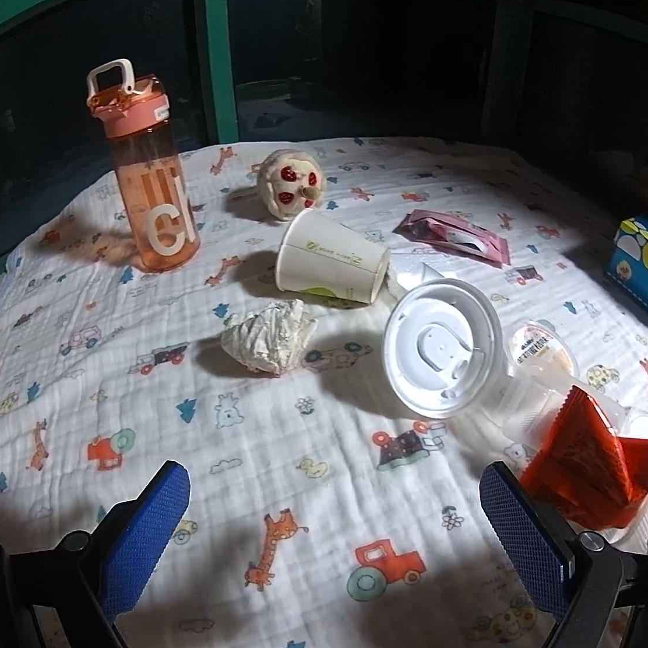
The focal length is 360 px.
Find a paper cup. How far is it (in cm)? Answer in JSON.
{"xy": [327, 259], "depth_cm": 28.3}
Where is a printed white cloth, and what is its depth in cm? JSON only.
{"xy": [334, 590], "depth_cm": 16.9}
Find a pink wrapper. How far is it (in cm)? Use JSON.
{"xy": [447, 233], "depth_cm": 36.1}
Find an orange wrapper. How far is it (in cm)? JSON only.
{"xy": [596, 475], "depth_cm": 15.9}
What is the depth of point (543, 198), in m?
0.506
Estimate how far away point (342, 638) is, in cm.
15.1
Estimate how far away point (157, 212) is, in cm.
30.3
